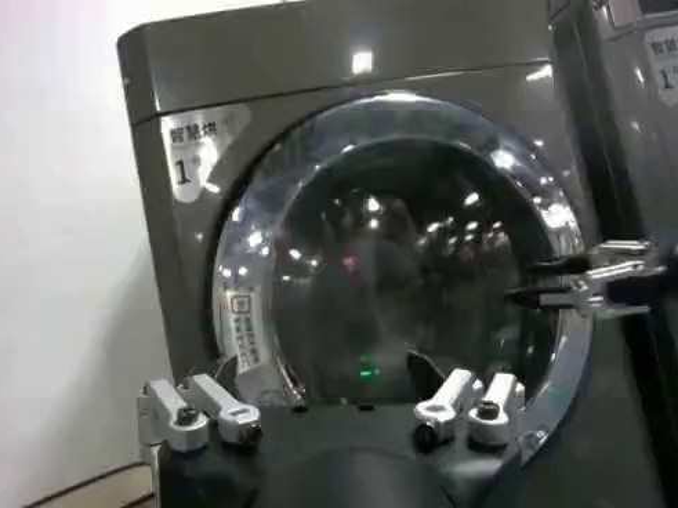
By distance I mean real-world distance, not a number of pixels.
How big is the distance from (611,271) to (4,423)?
63.80 inches

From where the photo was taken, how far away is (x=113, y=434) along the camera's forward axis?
1.382 m

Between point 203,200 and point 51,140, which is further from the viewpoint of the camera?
point 51,140

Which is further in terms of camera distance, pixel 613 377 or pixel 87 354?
pixel 87 354

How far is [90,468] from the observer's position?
4.443 ft

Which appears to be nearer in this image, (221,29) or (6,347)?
(221,29)

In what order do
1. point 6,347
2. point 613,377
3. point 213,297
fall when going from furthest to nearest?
1. point 6,347
2. point 613,377
3. point 213,297

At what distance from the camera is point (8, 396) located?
1315 millimetres

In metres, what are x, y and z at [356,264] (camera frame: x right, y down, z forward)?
(0.026, 0.016, 0.703)

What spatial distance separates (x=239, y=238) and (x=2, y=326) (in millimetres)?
1182

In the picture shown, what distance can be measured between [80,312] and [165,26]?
42.44 inches

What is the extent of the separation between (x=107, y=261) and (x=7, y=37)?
814 mm

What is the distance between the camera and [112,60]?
148.9 centimetres

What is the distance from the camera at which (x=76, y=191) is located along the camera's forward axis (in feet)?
4.661

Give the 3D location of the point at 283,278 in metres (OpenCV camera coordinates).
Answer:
(-0.080, 0.034, 0.647)

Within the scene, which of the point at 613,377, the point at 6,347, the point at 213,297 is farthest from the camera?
the point at 6,347

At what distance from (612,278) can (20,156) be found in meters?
1.634

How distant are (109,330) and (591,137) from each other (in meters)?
1.385

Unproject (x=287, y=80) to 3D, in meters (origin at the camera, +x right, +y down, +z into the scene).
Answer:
(-0.075, -0.251, 0.656)

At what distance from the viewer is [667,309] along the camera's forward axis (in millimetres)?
774

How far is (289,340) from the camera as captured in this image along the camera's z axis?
645 millimetres

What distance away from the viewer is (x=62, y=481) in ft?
4.365

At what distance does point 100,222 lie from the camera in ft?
4.693
